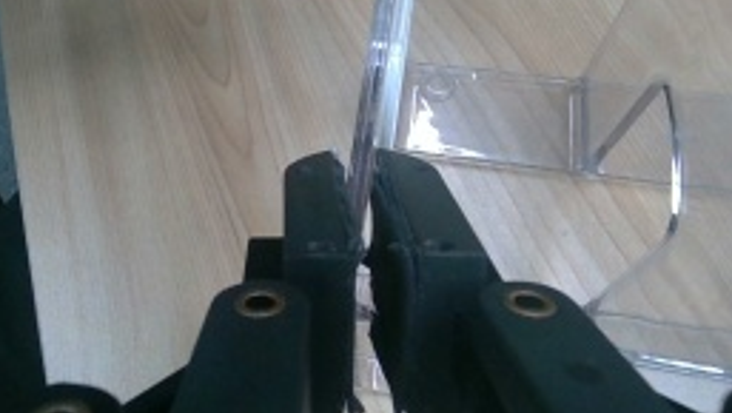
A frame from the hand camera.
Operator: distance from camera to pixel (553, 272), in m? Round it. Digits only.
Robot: 0.24
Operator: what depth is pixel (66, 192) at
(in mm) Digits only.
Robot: 254
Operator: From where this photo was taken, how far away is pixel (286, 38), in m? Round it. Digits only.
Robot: 0.29
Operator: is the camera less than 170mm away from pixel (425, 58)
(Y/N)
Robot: N
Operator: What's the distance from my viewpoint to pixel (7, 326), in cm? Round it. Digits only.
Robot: 31
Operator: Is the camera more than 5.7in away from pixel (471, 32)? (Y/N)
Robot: Y
